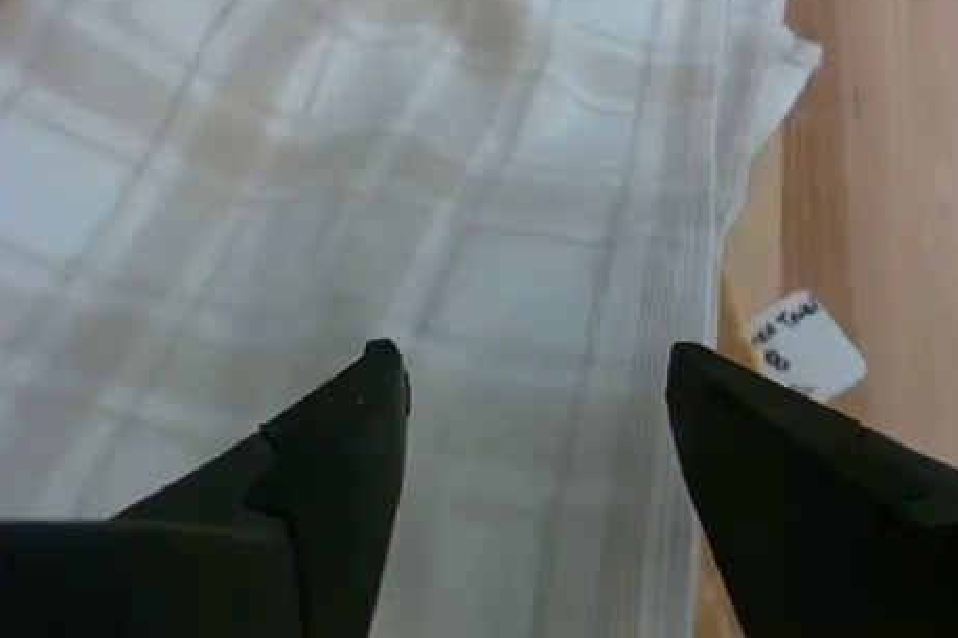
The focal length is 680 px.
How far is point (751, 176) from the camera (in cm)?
25.5
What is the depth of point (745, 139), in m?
0.256
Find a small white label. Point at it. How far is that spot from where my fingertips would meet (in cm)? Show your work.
Where the fingertips would meet: pixel (561, 379), depth ≈ 10.9 cm
Small white label: pixel (808, 346), depth ≈ 23.3 cm
Ahead = object depth - fingertip depth = 23.3 - 10.9 = 12.4 cm
Right of the fingertips ≈ 9.7 cm
Down from the fingertips ≈ 1.0 cm
Straight-line distance = √(ahead² + right² + down²) = √(12.4² + 9.7² + 1.0²) = 15.8 cm
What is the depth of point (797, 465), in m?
0.071
